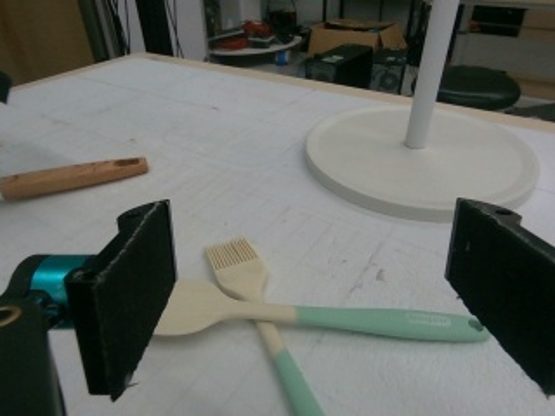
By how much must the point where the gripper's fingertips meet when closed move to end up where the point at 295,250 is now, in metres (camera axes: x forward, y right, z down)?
(0.149, 0.005, 0.023)

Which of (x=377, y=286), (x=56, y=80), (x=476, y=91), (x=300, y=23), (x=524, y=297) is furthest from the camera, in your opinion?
(x=300, y=23)

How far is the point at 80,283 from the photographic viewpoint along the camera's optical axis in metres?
0.063

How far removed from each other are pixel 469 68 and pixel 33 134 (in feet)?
4.316

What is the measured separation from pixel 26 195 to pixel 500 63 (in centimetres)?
202.7

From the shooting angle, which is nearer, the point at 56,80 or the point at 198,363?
the point at 198,363

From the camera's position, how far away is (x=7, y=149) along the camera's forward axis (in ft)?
1.315

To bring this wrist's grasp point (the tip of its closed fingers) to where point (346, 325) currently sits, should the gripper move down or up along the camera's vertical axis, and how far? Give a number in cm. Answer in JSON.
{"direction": "down", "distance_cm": 5.7}

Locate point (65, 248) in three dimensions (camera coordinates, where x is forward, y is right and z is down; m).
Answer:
(0.268, -0.153, 0.029)

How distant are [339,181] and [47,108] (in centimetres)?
42.4

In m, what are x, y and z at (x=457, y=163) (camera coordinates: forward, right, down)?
(0.330, 0.157, -0.039)

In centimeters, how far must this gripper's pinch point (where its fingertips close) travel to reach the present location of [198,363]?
12.0

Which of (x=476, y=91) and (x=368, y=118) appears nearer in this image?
(x=368, y=118)

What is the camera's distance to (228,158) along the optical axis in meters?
0.371

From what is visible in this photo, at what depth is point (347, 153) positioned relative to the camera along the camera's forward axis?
0.350 m

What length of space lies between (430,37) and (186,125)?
27.1cm

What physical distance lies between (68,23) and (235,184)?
1.951 m

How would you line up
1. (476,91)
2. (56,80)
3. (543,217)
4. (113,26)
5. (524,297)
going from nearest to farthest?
(524,297) → (543,217) → (56,80) → (476,91) → (113,26)

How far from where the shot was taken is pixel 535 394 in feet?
0.583

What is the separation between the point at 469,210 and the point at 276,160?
281 mm

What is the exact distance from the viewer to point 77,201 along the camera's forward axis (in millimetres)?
315

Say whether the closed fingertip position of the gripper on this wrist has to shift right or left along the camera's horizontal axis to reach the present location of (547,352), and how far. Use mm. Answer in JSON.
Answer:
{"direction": "right", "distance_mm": 42}

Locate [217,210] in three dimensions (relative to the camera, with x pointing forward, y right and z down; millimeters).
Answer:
(301, -48, 2)

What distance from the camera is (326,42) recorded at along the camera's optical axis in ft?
8.598

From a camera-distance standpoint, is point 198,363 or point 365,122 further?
point 365,122

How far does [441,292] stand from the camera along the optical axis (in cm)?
22.9

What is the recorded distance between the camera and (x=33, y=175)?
0.315m
